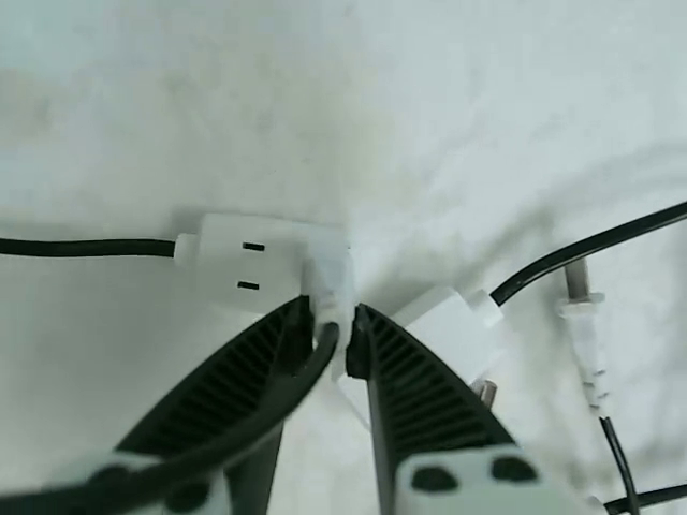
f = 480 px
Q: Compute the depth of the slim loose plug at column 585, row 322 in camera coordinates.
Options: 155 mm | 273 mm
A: 155 mm
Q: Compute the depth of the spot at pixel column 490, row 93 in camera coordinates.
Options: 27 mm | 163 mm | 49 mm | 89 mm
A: 163 mm
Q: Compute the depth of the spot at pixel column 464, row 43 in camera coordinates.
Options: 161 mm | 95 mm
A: 161 mm
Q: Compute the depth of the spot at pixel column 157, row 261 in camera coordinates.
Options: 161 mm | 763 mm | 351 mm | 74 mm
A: 161 mm
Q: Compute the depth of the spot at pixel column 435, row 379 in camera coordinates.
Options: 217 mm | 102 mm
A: 102 mm
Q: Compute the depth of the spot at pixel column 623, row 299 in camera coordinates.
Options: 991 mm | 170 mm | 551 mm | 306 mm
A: 170 mm
